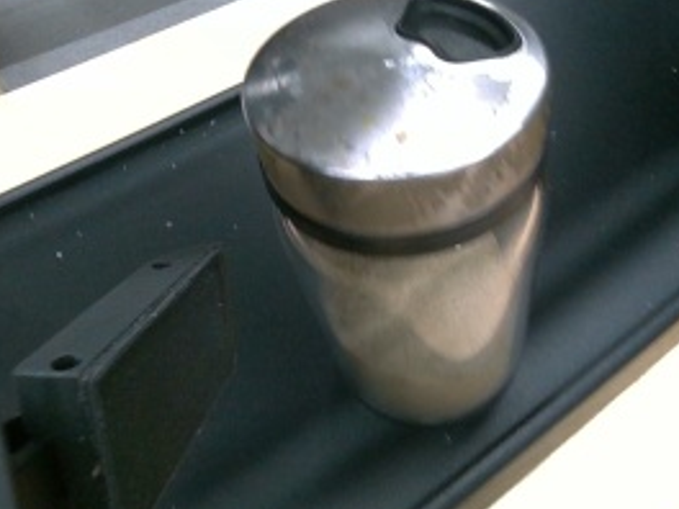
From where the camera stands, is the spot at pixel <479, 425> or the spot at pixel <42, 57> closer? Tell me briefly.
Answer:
the spot at pixel <479, 425>
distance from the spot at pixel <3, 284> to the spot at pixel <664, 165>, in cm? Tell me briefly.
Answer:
About 24.9 centimeters apart.
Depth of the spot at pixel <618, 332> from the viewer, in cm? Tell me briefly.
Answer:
16.8 centimeters or so.
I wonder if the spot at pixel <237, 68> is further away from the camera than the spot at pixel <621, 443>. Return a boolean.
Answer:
True
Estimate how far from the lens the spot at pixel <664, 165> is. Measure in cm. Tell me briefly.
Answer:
Around 20.3 centimeters.
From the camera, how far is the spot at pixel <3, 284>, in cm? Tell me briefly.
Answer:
Approximately 21.4 centimeters.
